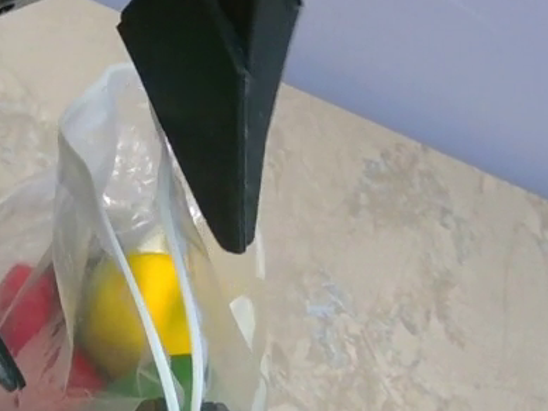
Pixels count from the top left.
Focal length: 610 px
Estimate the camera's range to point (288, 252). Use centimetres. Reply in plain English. Point (288, 252) lies at roughly 48.0 cm from the camera.
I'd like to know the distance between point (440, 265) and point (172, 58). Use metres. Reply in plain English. A string stretched from point (440, 265) to point (172, 58) would measure 0.424 m.
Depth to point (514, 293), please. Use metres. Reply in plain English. Looking through the camera, point (514, 293) is about 0.556 m away.
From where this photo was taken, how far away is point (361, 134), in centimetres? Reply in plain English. Point (361, 134) has a depth from the camera of 59.5 cm.
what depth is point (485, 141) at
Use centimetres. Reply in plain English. The depth of point (485, 141) is 63.5 cm.
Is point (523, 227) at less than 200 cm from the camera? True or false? True.
